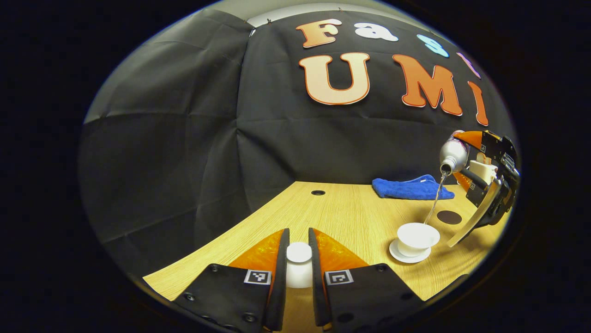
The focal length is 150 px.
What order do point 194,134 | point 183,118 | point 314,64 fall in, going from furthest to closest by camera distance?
point 314,64, point 194,134, point 183,118

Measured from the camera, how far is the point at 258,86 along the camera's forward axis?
1.949 ft

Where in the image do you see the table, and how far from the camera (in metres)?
[351,212], 0.401 metres

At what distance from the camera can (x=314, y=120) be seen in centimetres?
60.0

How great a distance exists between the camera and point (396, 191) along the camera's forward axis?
45.2 centimetres

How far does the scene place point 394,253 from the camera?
7.11 inches

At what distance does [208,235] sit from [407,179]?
897 millimetres

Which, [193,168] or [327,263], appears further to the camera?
[193,168]

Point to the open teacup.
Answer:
(417, 237)

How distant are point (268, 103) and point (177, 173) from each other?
20.04 inches

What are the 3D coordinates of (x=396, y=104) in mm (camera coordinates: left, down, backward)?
(-415, -303, -456)

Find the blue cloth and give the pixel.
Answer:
[411,188]

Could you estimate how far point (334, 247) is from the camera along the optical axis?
0.100 metres

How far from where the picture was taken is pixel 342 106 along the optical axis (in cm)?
54.4

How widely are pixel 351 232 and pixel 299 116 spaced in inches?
21.45

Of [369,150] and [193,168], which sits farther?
[369,150]

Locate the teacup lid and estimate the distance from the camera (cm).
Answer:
(298,265), 8.4 cm

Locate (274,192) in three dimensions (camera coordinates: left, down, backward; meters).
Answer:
(0.114, 0.132, -0.729)

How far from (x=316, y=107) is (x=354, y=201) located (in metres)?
0.460

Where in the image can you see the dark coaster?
(449, 217)

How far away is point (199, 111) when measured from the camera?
406 mm

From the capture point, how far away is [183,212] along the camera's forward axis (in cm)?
36.5
